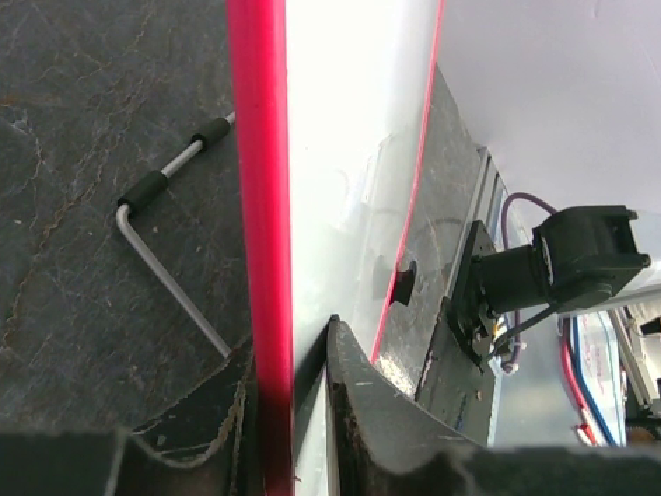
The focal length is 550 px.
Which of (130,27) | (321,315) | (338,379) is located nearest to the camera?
(338,379)

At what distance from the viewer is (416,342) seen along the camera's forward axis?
43.9 cm

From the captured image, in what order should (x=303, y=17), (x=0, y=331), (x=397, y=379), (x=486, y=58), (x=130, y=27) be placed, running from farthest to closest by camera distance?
1. (x=486, y=58)
2. (x=397, y=379)
3. (x=130, y=27)
4. (x=0, y=331)
5. (x=303, y=17)

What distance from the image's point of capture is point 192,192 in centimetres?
27.1

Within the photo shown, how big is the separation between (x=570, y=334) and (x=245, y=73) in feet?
2.984

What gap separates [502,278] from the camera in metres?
0.558

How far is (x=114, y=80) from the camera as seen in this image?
249 millimetres

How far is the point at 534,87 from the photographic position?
75.4 centimetres

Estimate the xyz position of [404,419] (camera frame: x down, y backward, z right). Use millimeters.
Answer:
(25, -81, 11)

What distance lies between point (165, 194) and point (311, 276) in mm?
161

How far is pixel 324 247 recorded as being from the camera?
0.411 ft

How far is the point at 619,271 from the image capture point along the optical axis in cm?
48.3

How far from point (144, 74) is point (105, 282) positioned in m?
0.111

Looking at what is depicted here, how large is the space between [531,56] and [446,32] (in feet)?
0.378

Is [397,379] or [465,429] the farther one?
[465,429]

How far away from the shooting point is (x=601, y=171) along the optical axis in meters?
0.799

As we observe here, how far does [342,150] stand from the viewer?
0.415 ft

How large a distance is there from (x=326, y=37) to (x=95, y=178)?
162mm

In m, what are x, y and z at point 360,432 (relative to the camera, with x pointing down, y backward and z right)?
(0.025, -0.073, 0.004)

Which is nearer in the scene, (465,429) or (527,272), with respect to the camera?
(465,429)

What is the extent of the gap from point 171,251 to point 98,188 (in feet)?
0.140

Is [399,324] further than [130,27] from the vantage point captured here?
Yes

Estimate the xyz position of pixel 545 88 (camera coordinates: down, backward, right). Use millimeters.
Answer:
(-212, -752, 287)
